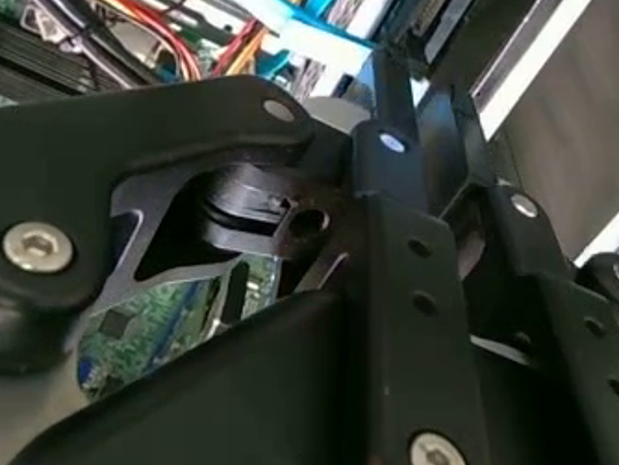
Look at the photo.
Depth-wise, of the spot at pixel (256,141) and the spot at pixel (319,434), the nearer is the spot at pixel (319,434).
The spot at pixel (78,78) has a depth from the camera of 32.8 centimeters.
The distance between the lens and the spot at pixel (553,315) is 9.3 centimeters.
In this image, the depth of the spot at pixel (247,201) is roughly 11.3 centimeters.
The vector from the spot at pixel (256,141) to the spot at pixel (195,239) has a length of 2.0 centimeters.
